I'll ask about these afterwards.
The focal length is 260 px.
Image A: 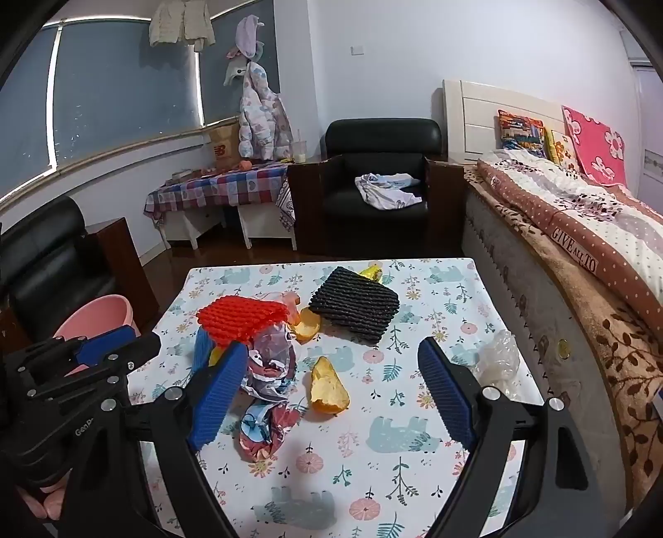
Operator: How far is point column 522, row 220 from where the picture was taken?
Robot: Point column 522, row 220 sits about 0.58 m away.
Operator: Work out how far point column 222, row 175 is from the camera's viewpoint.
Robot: Somewhere near 1.46 m.
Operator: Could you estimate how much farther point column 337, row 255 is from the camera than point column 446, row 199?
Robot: It's 0.33 m farther away.
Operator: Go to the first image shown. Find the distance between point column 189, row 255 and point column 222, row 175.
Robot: I get 0.69 m.
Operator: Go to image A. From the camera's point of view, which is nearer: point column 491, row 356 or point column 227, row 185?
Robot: That would be point column 491, row 356.
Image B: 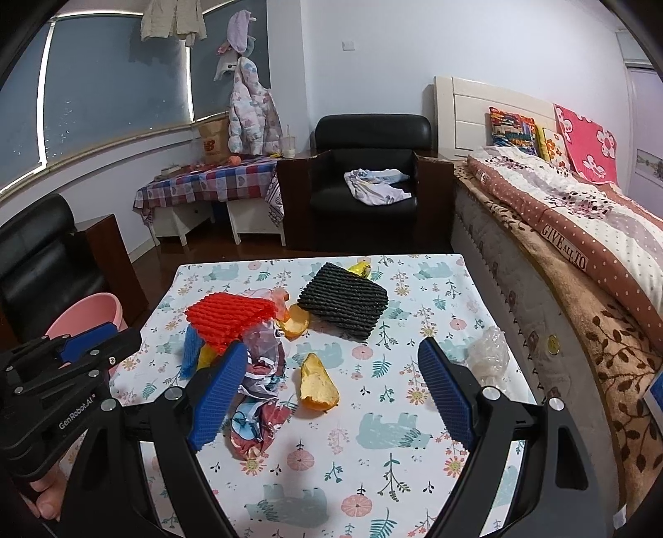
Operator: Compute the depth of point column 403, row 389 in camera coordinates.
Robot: 0.23 m.
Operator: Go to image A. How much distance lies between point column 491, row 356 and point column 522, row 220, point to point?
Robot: Straight line: 0.59 m.
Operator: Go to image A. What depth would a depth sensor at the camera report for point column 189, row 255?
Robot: Depth: 1.75 m.
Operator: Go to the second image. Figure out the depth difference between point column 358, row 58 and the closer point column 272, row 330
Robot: Point column 358, row 58 is farther by 1.17 m.
